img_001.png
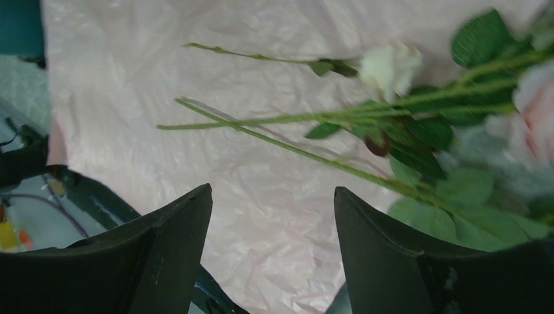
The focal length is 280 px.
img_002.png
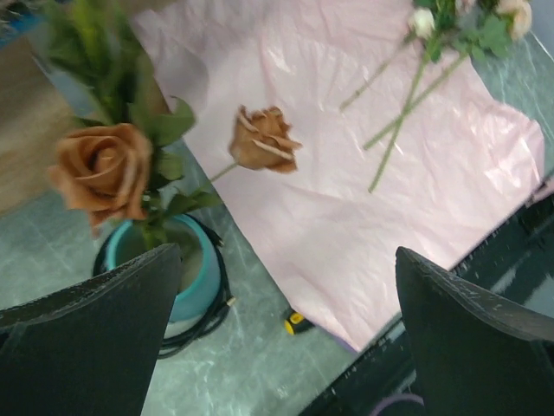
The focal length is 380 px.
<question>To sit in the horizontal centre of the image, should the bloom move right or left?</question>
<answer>left</answer>
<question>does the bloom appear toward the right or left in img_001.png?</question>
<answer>right</answer>
